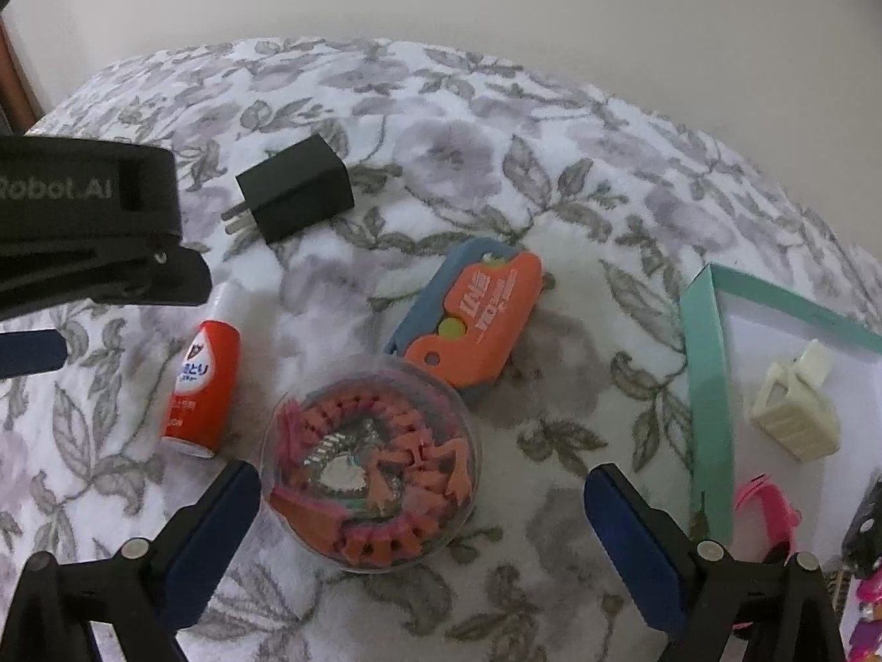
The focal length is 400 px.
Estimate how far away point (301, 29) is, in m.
0.35
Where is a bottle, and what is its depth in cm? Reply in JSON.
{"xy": [200, 404], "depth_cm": 13.7}
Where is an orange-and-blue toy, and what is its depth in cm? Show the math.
Position in the image: (461, 331)
Opposite edges: (428, 283), (516, 338)
Size in pixels = √((516 − 428)² + (338 − 283)²) = 104 px
Real size ≈ 4.2 cm
Depth = focal length × real size ÷ size in pixels = 400 × 4.2 ÷ 104 = 16.2 cm
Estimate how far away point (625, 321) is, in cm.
17.5
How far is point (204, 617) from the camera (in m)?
0.11
